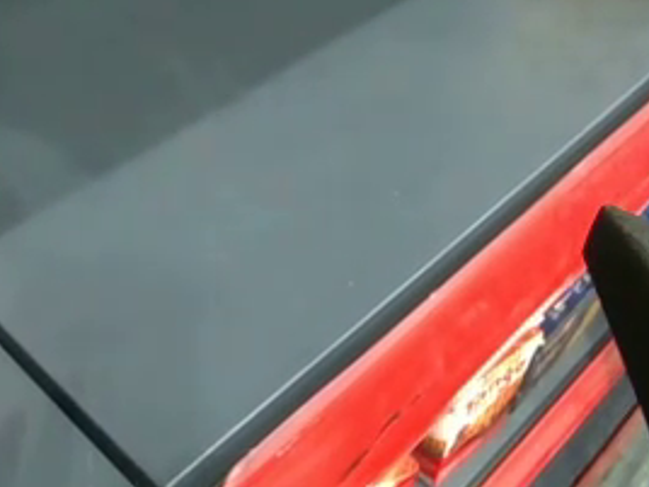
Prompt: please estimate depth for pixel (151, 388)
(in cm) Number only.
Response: 23.7

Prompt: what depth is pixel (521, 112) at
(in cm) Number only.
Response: 35.7

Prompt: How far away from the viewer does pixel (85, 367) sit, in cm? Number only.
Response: 23.9

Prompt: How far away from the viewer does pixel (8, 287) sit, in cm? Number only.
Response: 25.6

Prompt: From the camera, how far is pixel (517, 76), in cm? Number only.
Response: 37.6

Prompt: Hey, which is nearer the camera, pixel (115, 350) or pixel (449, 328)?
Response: pixel (115, 350)

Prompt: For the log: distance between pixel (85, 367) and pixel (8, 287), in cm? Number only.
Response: 4.4

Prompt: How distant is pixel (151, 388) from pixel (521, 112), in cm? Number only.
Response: 20.8

